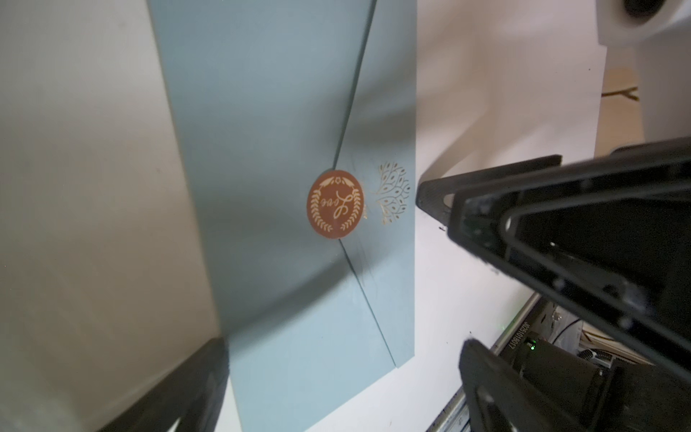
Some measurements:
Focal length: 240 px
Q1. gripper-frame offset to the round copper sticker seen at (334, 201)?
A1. 0.5 cm left / 4.2 cm up / 4.3 cm forward

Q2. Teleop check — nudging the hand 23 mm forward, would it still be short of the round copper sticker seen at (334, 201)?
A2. yes

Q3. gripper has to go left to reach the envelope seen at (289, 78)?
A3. yes

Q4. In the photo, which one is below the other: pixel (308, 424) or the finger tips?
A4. pixel (308, 424)

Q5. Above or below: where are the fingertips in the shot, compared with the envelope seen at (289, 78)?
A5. below

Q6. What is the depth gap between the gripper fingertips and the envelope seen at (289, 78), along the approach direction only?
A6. 4.2 cm

